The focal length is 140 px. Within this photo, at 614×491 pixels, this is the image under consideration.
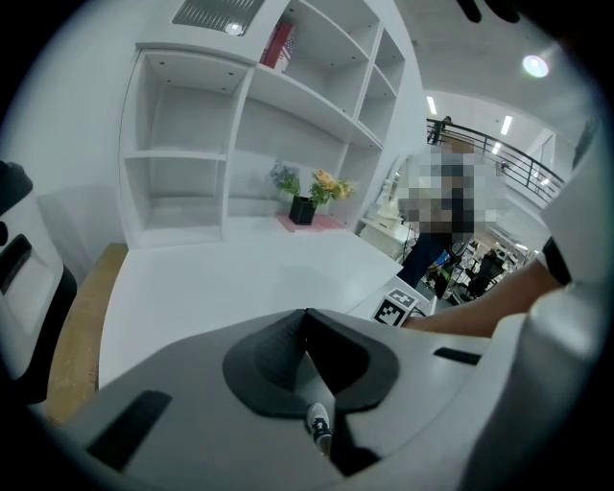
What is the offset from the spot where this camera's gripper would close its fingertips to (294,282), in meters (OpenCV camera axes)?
(-0.037, 0.051, 0.261)

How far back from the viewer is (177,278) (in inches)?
10.24

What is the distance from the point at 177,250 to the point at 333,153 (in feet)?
2.961

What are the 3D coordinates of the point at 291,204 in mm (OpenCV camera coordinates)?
(-78, -214, 798)

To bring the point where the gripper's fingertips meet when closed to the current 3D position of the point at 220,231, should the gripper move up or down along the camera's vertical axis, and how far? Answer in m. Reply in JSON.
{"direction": "up", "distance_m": 0.092}

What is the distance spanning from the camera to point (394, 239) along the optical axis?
116.2cm

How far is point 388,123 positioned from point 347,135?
0.242 meters

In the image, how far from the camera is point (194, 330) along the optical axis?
18.8cm

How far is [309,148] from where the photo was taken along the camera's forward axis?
68.9cm

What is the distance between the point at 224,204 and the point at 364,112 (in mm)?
937

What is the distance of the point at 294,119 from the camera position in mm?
560

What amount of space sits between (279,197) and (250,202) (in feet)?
0.545

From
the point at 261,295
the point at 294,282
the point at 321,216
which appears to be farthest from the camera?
the point at 321,216

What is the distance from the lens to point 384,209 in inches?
57.87

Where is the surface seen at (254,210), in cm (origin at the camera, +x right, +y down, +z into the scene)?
(-24.8, -15.9, 68.3)

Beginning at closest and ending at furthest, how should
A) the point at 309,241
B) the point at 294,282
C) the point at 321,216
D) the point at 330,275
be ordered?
the point at 294,282, the point at 330,275, the point at 309,241, the point at 321,216

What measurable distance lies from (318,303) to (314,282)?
73 millimetres

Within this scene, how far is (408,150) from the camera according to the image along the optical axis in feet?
4.242

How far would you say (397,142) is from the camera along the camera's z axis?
3.633 feet

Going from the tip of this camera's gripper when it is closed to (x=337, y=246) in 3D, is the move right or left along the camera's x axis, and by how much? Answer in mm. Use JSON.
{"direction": "right", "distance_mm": 135}

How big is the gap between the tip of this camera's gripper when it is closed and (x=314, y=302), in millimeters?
236

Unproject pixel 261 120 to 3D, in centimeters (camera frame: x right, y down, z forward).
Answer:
(-18.4, -51.8, 49.1)

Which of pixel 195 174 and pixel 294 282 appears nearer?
pixel 294 282

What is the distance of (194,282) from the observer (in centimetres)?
27.0

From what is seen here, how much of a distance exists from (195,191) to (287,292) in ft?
1.802

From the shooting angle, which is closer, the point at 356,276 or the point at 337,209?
the point at 356,276

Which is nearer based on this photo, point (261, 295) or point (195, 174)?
point (261, 295)
